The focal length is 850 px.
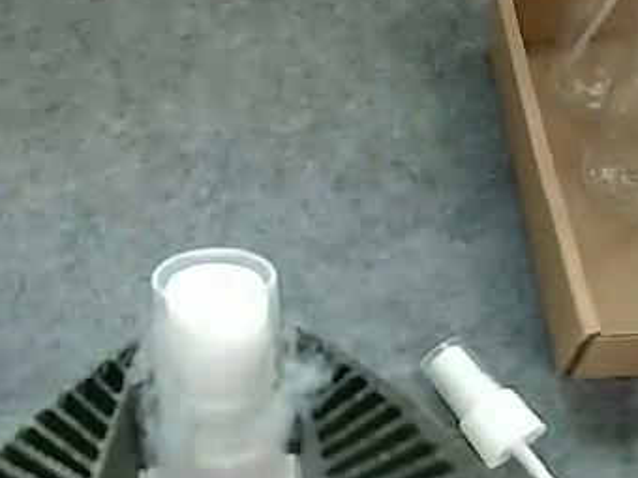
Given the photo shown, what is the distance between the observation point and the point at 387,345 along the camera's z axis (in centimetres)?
31.5

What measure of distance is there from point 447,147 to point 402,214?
0.117 feet

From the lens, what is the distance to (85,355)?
0.318 meters

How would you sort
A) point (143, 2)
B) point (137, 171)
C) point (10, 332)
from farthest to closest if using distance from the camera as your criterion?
1. point (143, 2)
2. point (137, 171)
3. point (10, 332)

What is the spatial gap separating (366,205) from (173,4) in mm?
142

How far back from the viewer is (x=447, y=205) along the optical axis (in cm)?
34.0

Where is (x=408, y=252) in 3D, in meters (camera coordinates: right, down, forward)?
(0.034, 0.005, 0.331)

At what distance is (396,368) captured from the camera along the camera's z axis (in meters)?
0.311

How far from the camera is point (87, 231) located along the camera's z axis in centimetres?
34.3

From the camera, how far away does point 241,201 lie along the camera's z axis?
1.134 ft

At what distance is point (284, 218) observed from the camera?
34.1 cm

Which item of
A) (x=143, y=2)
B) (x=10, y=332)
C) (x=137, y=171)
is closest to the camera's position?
(x=10, y=332)

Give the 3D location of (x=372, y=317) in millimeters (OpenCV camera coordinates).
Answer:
(20, 29, 320)

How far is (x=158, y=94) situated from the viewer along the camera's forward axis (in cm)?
37.3

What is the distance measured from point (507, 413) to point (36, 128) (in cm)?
23.0

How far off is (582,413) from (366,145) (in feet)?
0.427

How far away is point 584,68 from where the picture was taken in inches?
14.22

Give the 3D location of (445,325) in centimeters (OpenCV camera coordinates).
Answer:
(4.5, 3.1, 31.7)

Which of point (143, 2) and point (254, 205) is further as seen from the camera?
point (143, 2)

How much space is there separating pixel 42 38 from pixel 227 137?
0.366 ft

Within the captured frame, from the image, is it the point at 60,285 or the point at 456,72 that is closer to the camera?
the point at 60,285

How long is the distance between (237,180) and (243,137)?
0.021m
